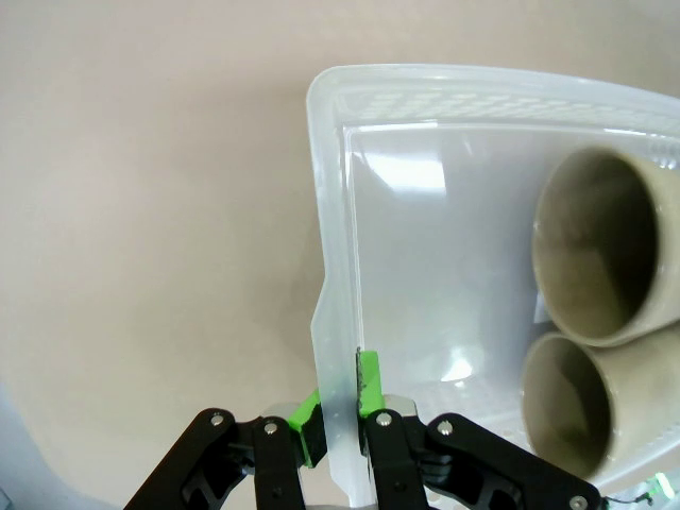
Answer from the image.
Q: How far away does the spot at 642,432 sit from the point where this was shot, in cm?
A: 12.6 centimeters.
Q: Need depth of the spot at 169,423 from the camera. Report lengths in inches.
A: 10.5 inches.
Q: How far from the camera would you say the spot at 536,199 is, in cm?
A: 19.0 centimeters.
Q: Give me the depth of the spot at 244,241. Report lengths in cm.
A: 21.4 centimeters.
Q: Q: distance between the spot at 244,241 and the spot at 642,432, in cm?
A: 23.2 centimeters.
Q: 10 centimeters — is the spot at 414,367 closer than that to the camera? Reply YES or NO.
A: NO.
